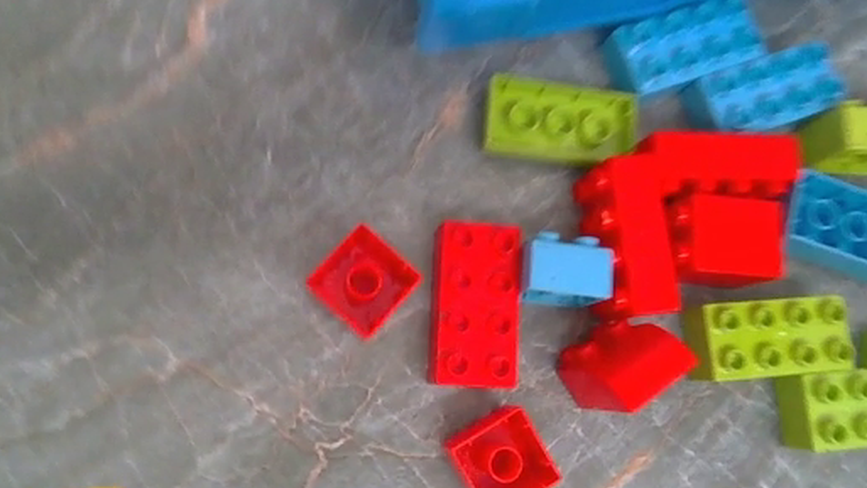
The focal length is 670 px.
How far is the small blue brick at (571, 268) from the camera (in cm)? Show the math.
Physical size: about 3.4 cm
Endpoints: (525, 266), (613, 271)
Size in the image = sqrt((613 - 525)^2 + (271 - 266)^2) = 88 px
Distance = focal length * physical size / size in the image = 670 * 3.4 / 88 = 25.9 cm
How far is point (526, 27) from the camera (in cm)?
26.8
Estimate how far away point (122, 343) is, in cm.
25.5
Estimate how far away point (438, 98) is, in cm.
28.8
